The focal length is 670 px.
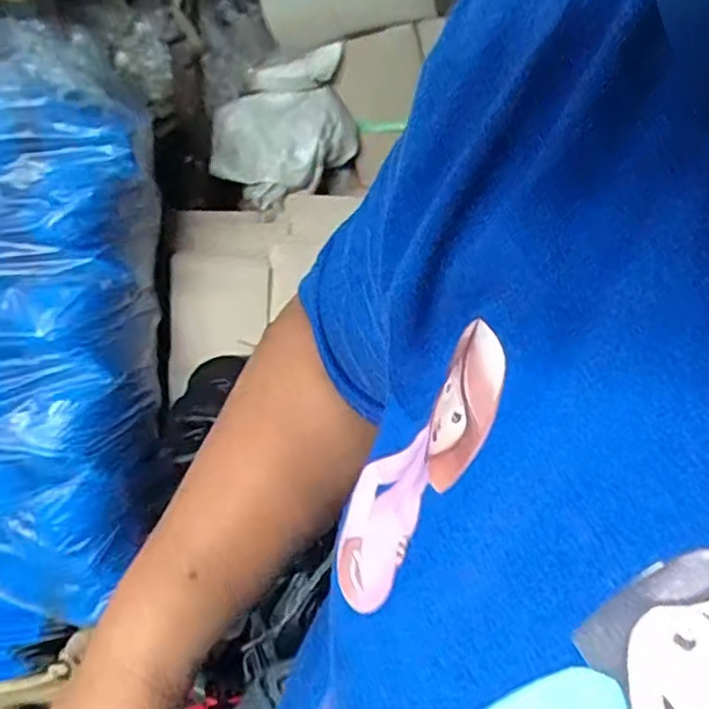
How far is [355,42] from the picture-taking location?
26.90 inches

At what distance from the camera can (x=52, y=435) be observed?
1.940 feet

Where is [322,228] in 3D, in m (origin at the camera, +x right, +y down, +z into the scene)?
(-0.035, -0.139, 0.740)

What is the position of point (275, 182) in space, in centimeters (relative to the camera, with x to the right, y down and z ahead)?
(-8.5, -18.5, 71.5)

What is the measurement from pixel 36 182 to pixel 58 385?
0.570 ft

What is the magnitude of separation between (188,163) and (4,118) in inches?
7.60

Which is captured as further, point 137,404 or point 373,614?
point 137,404

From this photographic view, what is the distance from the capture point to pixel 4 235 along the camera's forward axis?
1.790 feet

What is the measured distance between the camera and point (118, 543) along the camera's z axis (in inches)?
25.20

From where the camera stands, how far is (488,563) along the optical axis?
160mm

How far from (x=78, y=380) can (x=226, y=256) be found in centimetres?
19.9

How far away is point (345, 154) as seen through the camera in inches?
29.29

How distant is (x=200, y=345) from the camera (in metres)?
0.740

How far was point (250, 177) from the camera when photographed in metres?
0.733

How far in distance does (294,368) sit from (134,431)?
350mm

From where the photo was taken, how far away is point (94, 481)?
61.3 centimetres

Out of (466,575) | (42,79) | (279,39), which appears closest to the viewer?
(466,575)

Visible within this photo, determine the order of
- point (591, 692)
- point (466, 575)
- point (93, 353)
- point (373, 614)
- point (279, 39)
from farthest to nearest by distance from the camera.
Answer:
point (279, 39) > point (93, 353) > point (373, 614) > point (466, 575) > point (591, 692)

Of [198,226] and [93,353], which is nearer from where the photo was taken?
[93,353]

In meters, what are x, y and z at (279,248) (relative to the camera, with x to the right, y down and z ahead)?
(-0.080, -0.114, 0.717)

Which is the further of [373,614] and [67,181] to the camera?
[67,181]

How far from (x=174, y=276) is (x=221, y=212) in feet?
0.319

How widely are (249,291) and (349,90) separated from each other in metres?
0.239
